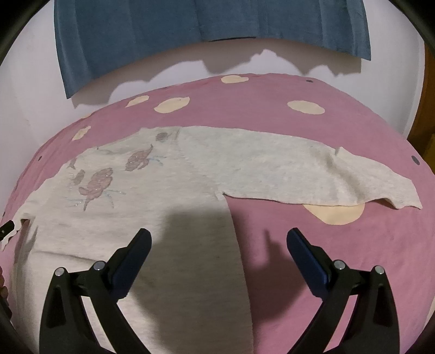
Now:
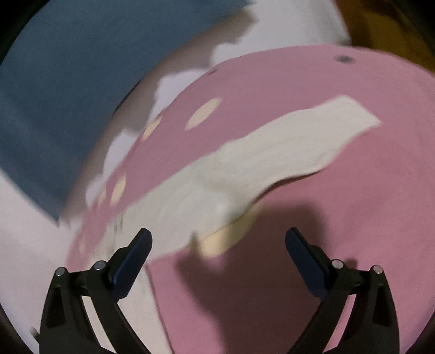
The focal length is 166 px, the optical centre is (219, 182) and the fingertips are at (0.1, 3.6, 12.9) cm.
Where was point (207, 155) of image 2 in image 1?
[324, 145]
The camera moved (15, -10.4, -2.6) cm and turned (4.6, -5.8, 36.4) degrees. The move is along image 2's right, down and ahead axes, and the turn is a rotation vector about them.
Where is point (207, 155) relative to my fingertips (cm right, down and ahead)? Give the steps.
Match in image 1: (324, 145)
Lens distortion: too large to triangulate
Depth by eye ≈ 26.6 cm
Right of the camera = (x - centre x) * depth / focal length = (207 - 219) * 26.6 / 166 = -1.9 cm
Down from the camera = (y - centre y) * depth / focal length = (155 - 182) * 26.6 / 166 = -4.3 cm
From the fingertips = (right, down, depth) - fingertips = (-1.9, -4.3, 26.6) - (0.1, 3.6, 12.9) = (-2.0, -7.9, 13.7) cm
Would closing now pinch that exact spot? no
